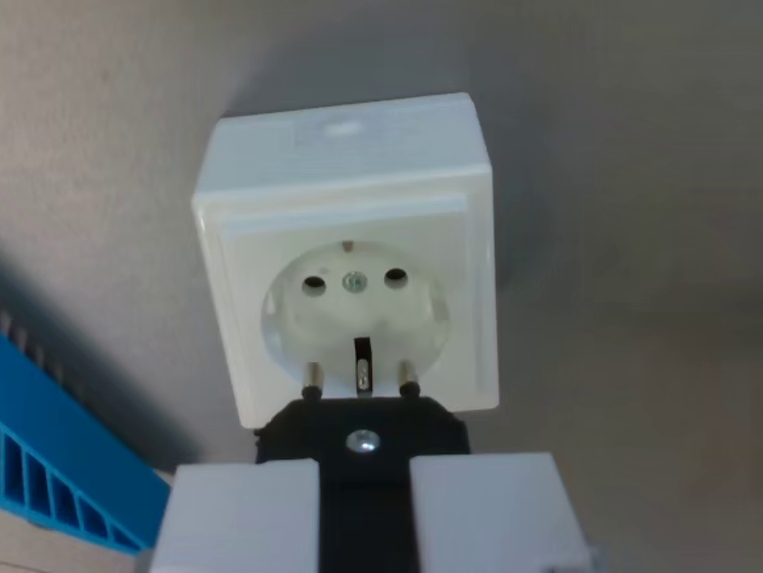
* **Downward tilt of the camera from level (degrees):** 60
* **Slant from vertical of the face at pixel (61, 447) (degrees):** 0
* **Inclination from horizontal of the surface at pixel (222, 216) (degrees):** 18
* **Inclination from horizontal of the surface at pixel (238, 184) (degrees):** 87
